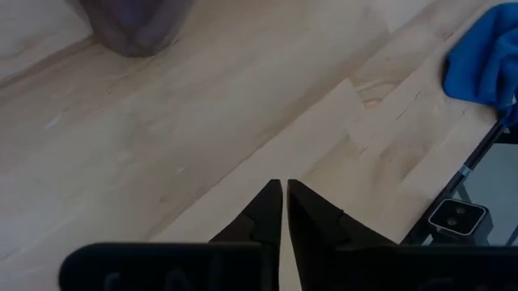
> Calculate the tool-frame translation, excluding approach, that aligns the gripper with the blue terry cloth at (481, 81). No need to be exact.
The in-plane displacement between the gripper axis and the blue terry cloth amounts to 28 cm right and 2 cm up.
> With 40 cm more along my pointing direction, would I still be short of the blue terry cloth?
No
